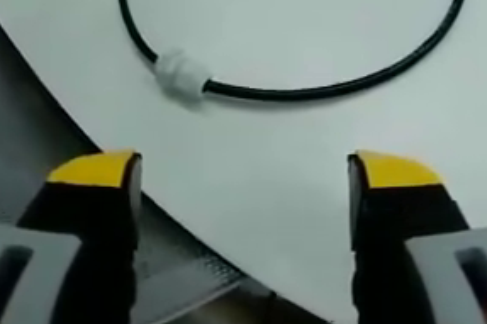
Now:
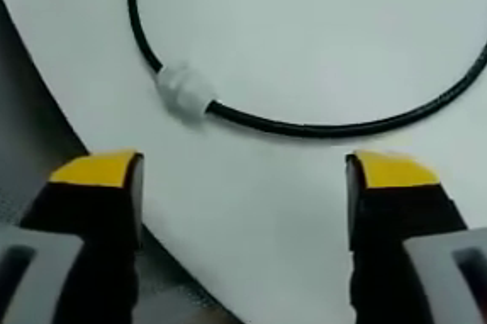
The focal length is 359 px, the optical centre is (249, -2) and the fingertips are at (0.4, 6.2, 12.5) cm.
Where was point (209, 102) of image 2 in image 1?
[205, 81]
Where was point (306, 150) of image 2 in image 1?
[297, 114]
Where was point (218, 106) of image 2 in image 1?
[213, 84]
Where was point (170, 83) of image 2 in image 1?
[167, 68]
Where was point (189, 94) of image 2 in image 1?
[186, 75]
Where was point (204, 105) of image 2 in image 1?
[200, 85]
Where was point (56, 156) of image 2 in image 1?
[60, 157]
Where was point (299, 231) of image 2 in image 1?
[300, 206]
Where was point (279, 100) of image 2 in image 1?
[267, 73]
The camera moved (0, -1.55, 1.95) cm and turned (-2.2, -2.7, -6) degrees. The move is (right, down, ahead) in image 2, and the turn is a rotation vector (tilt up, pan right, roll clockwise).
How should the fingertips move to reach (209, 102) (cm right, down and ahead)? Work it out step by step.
Match in image 1: (205, 81)
Lens distortion: small
Without the rotation = (205, 81) rotated by (2.2, 2.7, 6) degrees = (215, 62)
Disparity in y = 62 - 102 = -40 px
Pixels from centre = 62 - (-2) = 64 px
Depth = (focal length * move down - pixels from centre * move ahead) / disparity = (359 * (-1.55) - 64 * 1.95) / (-40) = (-556.45 - 124.8) / (-40) = -681.25 / (-40) = 17.0 cm
Right of the camera ~ -2.0 cm
Down from the camera ~ 5.1 cm
Offset = (right, down, depth) - fingertips = (-2.0, 5.1, 17.0) - (0.4, 6.2, 12.5) = (-2.4, -1.1, 4.5) cm
Between the fingers? no
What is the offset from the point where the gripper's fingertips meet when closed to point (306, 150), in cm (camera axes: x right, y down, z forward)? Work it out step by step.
Match in image 1: (297, 114)
Lens distortion: too large to triangulate
Depth ~ 15.6 cm
Right of the camera ~ 2.6 cm
Down from the camera ~ 7.1 cm
Offset = (right, down, depth) - fingertips = (2.6, 7.1, 15.6) - (0.4, 6.2, 12.5) = (2.2, 0.9, 3.1) cm
Between the fingers? no
